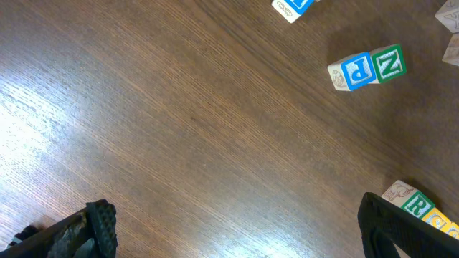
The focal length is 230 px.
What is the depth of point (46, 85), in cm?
25.3
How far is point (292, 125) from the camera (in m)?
0.27
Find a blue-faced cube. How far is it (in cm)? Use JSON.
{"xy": [351, 72], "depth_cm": 22.9}
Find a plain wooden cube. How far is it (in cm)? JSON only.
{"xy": [447, 14], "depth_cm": 24.3}
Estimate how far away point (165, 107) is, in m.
0.26
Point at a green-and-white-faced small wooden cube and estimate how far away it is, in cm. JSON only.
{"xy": [388, 59], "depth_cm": 22.7}
